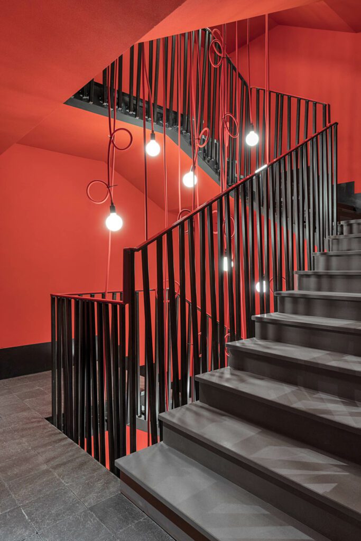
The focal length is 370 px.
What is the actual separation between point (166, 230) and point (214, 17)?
1072 millimetres

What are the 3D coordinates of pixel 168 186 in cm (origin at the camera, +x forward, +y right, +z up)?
(576, -18, 132)

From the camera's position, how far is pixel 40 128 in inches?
167

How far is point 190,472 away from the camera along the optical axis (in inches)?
70.8

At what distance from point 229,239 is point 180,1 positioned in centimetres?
140

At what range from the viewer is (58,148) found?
194 inches

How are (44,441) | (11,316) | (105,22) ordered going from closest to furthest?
(105,22) < (44,441) < (11,316)

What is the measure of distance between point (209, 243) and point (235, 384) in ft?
3.03

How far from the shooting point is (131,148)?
203 inches

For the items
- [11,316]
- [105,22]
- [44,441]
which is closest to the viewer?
[105,22]

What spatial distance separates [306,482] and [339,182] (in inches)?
200

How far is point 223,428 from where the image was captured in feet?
6.25

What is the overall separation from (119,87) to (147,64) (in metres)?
1.56

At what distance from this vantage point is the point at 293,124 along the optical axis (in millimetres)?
6070

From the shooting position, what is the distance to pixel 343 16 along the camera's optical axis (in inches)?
198

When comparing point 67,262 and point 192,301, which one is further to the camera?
point 67,262

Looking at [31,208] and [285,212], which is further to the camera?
[31,208]

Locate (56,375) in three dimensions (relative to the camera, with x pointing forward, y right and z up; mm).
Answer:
(3096, -1043, -889)

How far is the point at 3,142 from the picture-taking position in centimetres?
325

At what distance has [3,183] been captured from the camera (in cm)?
458

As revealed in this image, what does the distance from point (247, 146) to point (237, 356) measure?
3.41 m

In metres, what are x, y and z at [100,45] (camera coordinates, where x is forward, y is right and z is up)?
(1.71, -0.37, 1.05)

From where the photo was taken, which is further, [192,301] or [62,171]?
[62,171]
